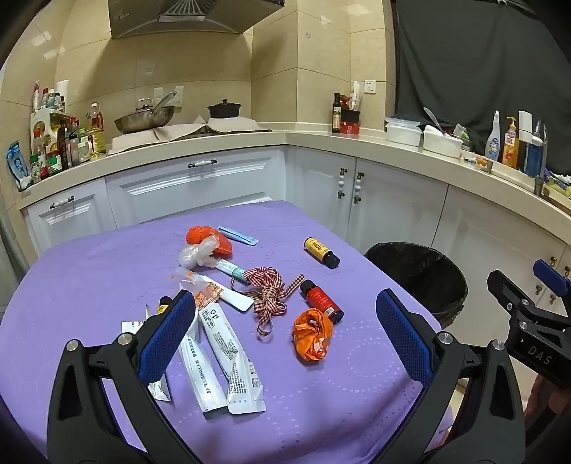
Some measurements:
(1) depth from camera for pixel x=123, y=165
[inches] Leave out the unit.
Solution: 23.1
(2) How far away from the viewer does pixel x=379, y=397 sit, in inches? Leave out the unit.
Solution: 6.1
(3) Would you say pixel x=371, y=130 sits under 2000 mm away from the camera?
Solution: Yes.
